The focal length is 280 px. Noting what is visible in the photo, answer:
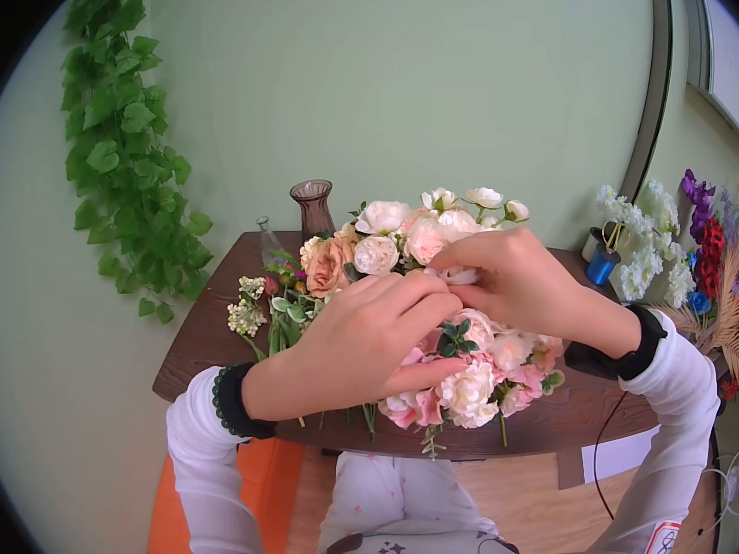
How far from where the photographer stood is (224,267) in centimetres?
76.7

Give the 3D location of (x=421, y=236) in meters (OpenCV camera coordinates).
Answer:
(0.044, -0.035, 0.240)

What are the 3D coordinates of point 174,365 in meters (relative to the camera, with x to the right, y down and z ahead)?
(-0.446, 0.192, 0.510)

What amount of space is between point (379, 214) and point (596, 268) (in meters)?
0.742

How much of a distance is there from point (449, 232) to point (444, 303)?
0.286 ft

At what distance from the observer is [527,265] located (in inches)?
6.23

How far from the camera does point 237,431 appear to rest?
0.625 feet

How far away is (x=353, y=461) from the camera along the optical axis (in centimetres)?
53.2

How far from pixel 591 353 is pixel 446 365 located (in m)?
0.137

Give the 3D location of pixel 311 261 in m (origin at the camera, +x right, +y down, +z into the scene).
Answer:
(-0.059, -0.015, 0.285)

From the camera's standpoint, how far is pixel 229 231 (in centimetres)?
88.4

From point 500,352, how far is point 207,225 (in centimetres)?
76.0

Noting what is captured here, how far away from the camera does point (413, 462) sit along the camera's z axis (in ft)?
1.662

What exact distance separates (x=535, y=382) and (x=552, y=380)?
47mm

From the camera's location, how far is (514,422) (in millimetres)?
404

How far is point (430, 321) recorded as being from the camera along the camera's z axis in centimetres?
17.2

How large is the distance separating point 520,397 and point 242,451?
849 millimetres

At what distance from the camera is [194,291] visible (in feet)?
2.387
